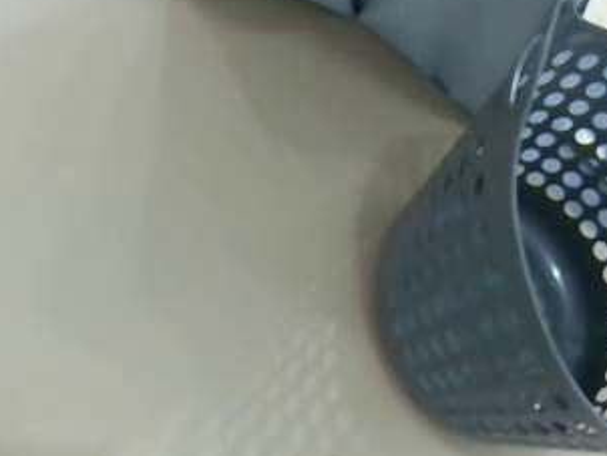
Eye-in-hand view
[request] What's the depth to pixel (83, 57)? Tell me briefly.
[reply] Around 0.501 m.
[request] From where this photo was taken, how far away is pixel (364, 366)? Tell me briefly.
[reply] Somewhere near 0.491 m.
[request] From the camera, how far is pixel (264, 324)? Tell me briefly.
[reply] The camera is 0.476 m from pixel (264, 324).
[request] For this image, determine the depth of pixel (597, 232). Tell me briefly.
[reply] It's 0.521 m away.
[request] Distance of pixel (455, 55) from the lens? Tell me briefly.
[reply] Pixel (455, 55) sits about 0.523 m away.
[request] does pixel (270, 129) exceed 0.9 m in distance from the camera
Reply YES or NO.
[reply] NO
